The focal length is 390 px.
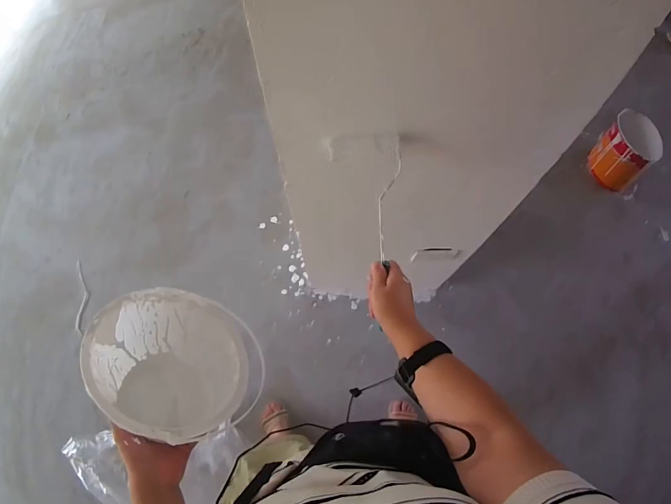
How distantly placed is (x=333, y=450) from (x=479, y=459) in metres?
0.179

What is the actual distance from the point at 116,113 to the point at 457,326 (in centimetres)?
194.3

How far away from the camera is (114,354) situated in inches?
15.89

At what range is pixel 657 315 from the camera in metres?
1.442

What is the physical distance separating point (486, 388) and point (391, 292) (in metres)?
0.195

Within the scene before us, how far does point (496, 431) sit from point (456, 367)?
0.120m

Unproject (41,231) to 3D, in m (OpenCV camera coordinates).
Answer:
(-1.442, -0.062, 1.520)

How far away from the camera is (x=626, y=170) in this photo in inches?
57.47

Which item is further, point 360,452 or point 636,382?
point 636,382

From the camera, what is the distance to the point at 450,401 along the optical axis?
0.421 m

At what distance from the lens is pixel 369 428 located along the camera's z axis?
45.3 centimetres

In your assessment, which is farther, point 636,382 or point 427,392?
point 636,382

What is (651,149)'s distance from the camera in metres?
1.345

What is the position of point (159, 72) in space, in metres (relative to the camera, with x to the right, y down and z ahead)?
(-0.985, -0.974, 1.851)

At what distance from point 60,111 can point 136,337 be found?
2.115m

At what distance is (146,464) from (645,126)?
207.9 cm

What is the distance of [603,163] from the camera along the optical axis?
157.5 cm

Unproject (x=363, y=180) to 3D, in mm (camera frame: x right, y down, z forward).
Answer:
(46, -118, 636)

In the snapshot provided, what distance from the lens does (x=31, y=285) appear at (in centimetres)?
145.5

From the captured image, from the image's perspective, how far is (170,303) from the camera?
17.00 inches
